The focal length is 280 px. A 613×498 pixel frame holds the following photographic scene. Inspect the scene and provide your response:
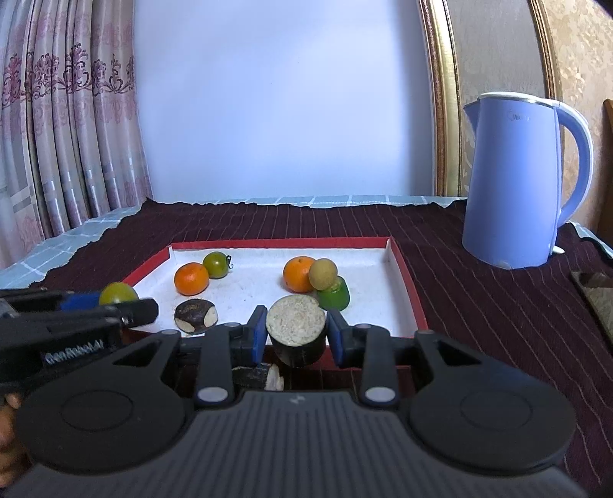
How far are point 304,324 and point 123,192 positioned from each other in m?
1.336

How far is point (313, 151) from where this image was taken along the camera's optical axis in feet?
3.007

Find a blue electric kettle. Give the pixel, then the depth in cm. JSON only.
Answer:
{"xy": [515, 180], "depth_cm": 27.4}

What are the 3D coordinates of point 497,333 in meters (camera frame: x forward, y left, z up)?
(0.207, -0.187, -0.084)

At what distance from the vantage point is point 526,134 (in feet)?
0.813

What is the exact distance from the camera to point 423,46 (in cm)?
64.9

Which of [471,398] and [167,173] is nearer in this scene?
[471,398]

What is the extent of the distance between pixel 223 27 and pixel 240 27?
80 millimetres

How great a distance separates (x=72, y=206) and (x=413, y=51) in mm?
1278

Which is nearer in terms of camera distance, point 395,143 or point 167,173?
point 395,143

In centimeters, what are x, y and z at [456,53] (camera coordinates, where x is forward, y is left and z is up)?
(55.0, -42.7, 50.7)

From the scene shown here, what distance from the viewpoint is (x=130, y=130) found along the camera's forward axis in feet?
3.664

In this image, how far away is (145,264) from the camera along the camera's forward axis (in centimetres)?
34.5

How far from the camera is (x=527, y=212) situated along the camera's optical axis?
0.900ft

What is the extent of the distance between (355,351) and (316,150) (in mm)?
889

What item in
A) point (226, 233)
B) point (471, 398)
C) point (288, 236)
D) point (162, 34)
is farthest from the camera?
point (162, 34)

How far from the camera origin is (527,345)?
0.596 feet

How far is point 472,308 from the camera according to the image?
0.815 ft
